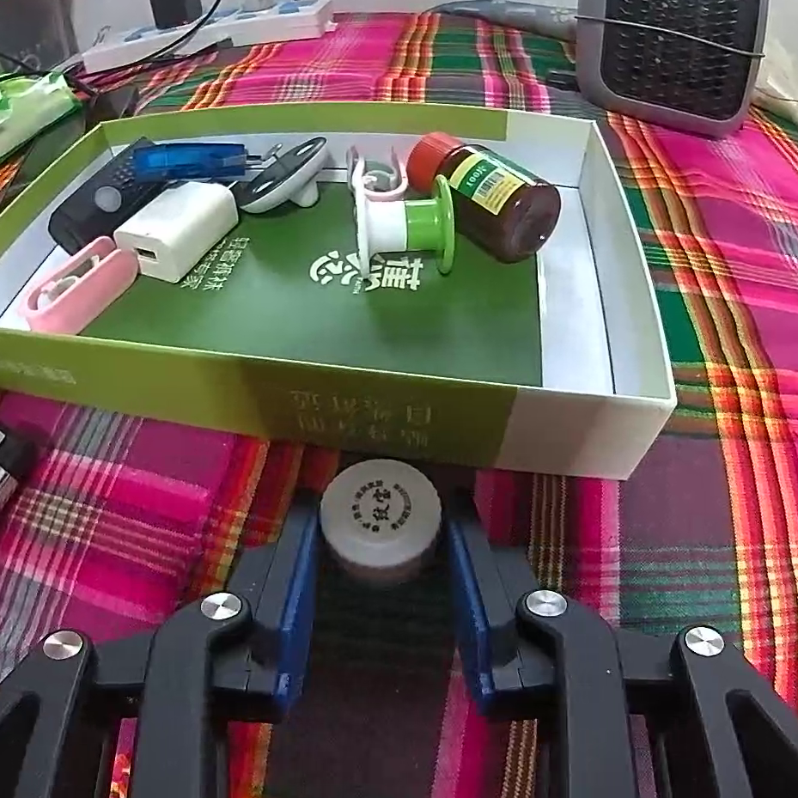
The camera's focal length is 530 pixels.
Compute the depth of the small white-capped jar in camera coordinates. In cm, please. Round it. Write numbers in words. Eleven centimetres.
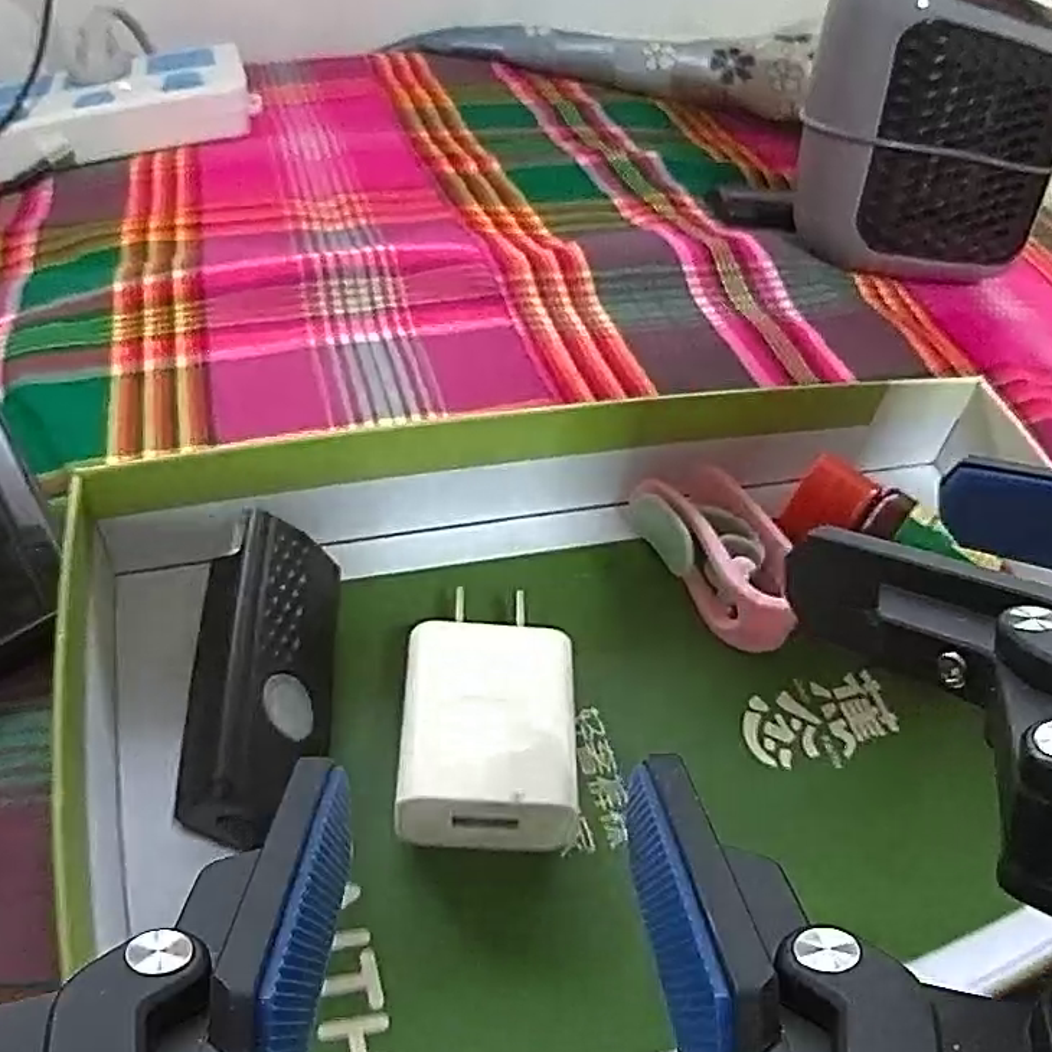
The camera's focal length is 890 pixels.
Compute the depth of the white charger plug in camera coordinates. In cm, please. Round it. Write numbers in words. Sixteen centimetres.
